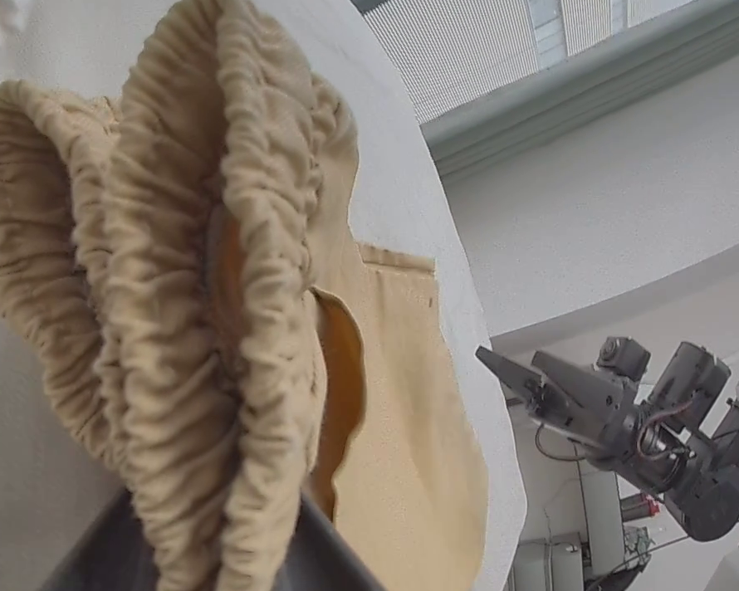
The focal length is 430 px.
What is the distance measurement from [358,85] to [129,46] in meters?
0.462

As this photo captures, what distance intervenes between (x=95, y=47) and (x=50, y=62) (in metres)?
0.028

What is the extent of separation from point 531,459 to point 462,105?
6.320ft

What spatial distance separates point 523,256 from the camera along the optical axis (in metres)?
2.039

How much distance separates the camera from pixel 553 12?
1.461 meters

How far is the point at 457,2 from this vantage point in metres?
1.320

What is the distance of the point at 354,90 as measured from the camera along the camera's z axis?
52.9 centimetres

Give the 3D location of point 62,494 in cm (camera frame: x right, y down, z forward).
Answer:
(-7.1, 5.4, 8.5)

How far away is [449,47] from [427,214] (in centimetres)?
110.1

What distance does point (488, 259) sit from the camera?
2088 millimetres

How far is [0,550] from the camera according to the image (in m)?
0.066

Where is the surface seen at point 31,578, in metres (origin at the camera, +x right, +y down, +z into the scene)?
(-0.070, 0.072, 0.072)

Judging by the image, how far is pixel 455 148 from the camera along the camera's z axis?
6.094 ft

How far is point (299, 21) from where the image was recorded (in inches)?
16.12

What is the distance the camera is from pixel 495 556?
0.623m

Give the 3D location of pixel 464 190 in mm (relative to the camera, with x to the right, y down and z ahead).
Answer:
(477, -493, 2147)
